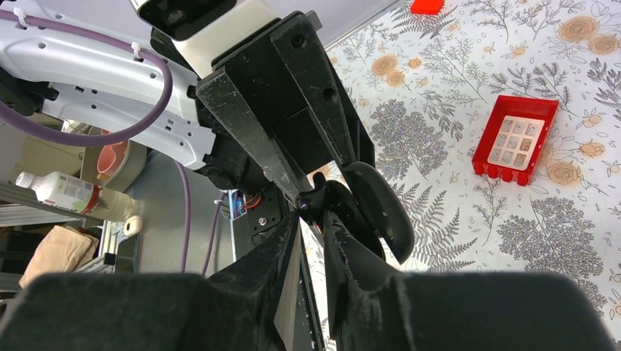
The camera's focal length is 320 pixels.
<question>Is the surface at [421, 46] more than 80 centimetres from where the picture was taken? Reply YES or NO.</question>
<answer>NO.</answer>
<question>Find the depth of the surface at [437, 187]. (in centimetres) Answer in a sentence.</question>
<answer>I'd estimate 42.7 centimetres.</answer>
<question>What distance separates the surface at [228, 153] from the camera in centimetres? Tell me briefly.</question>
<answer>Maybe 48.6 centimetres.</answer>
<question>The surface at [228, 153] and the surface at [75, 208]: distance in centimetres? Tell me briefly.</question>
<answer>Close to 47.2 centimetres.</answer>
